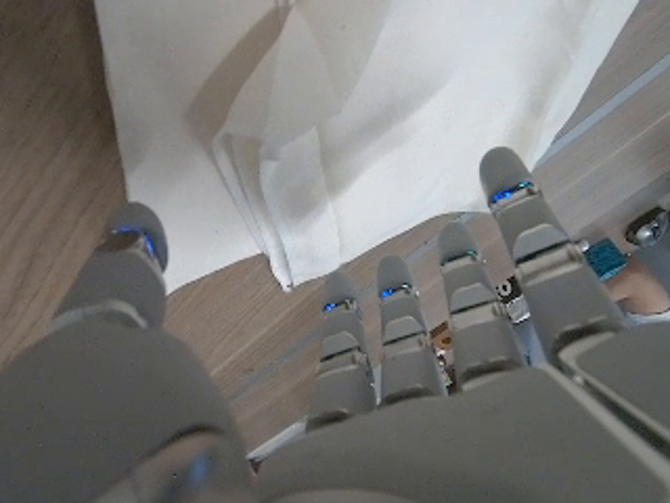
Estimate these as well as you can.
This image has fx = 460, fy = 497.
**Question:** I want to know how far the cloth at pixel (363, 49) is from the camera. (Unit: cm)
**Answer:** 14.9 cm

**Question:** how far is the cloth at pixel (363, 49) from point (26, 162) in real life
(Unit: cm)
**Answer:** 12.4 cm

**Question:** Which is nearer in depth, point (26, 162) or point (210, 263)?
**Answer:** point (26, 162)

